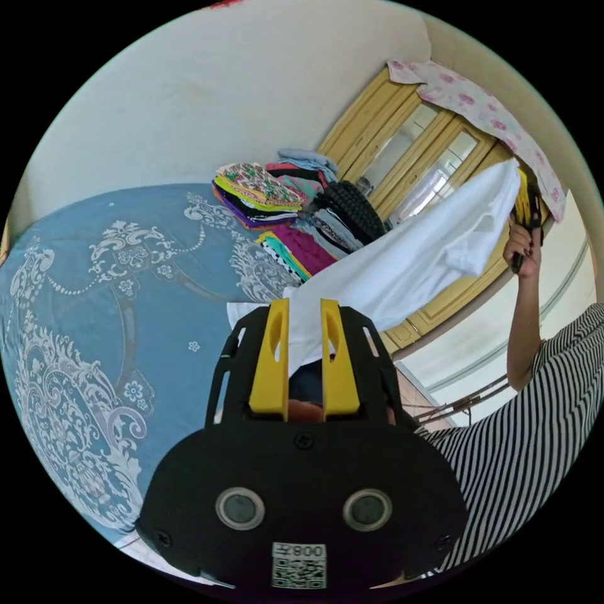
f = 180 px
From where the picture was taken, pixel (249, 176) is about 85.2 cm away.
From where the picture was taken, pixel (396, 199) is about 143.4 cm away.
From where the picture was taken, pixel (177, 255) is about 56.7 cm away.
From where the picture was taken, pixel (289, 253) is about 82.4 cm away.
From where the picture was taken, pixel (420, 397) is about 194.9 cm away.
From where the picture was taken, pixel (406, 361) is about 196.1 cm away.
